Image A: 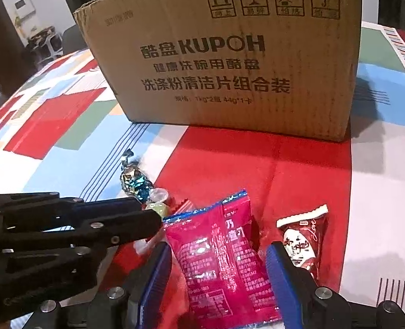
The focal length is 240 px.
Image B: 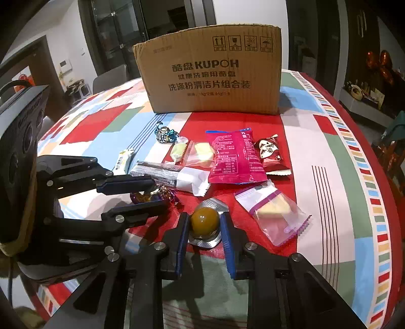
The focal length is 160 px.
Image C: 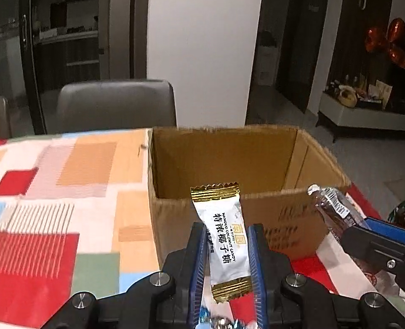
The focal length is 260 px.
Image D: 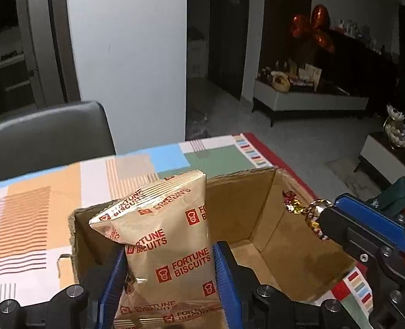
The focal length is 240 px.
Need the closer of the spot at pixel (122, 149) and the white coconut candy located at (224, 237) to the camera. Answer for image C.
Of the spot at pixel (122, 149) and the white coconut candy located at (224, 237), the camera is closer to the white coconut candy located at (224, 237).
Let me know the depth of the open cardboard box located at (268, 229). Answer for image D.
The open cardboard box located at (268, 229) has a depth from the camera of 30.2 cm.
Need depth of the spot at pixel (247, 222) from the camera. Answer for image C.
The spot at pixel (247, 222) appears at a camera distance of 27.0 cm.
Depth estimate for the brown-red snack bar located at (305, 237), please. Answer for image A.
Along the camera's viewing axis, the brown-red snack bar located at (305, 237) is 12.0 cm out.
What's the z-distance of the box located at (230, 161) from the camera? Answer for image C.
The camera is separated from the box located at (230, 161) by 39.9 cm.
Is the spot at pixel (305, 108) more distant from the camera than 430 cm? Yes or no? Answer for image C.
no
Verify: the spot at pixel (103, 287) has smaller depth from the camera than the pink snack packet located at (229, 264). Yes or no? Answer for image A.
no
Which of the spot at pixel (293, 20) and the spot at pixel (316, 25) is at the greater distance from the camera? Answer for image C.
Checking the spot at pixel (293, 20) against the spot at pixel (316, 25), the farther from the camera turns out to be the spot at pixel (293, 20).
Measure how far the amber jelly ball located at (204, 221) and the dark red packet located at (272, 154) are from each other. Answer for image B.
distance from the amber jelly ball located at (204, 221) to the dark red packet located at (272, 154) is roughly 9.6 cm
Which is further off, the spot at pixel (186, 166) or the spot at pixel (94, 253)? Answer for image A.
Between the spot at pixel (186, 166) and the spot at pixel (94, 253), the more distant from the lens is the spot at pixel (186, 166).
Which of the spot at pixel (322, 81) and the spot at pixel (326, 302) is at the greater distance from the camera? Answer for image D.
Between the spot at pixel (322, 81) and the spot at pixel (326, 302), the one lying at greater depth is the spot at pixel (322, 81).
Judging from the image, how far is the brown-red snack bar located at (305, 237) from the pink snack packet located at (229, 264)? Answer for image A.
Straight-line distance, the brown-red snack bar located at (305, 237) to the pink snack packet located at (229, 264): 4.5 cm.
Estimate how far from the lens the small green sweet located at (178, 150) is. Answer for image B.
The small green sweet located at (178, 150) lies at roughly 18.8 cm from the camera.
